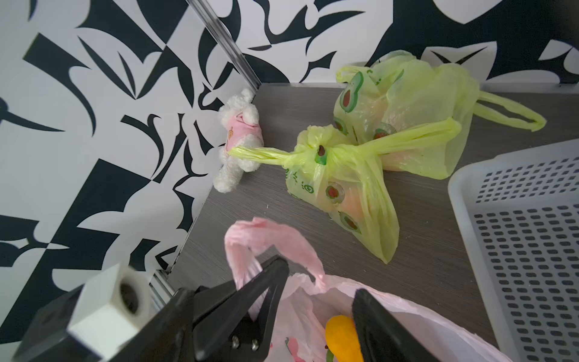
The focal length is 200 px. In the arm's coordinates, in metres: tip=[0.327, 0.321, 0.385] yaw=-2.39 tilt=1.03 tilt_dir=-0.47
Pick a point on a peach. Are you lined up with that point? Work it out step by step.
Peach: pixel (341, 338)
Spot straight below the gripper: (376, 295)
Offset right in the image ~ -0.051 m
Offset up in the image ~ -0.056 m
Image right, in the arm's axes = (cos(yaw), sin(yaw)) = (cos(-2.39), sin(-2.39)) = (-0.731, -0.683)
Image up, in the arm's axes = (-sin(yaw), cos(yaw)) = (0.683, -0.731)
Move = offset right * image right + offset up * image up = -0.051 * (-0.731, -0.683) + (-0.056) * (0.683, -0.731) = (-0.001, 0.076) m
Target = tip + move = (0.327, 0.321) + (-0.001, 0.076) = (0.326, 0.397) m
Length of the move = sqrt((-0.001)**2 + 0.076**2) = 0.076 m
Lined up (within 0.02 m)? 0.076 >= 0.02, so no
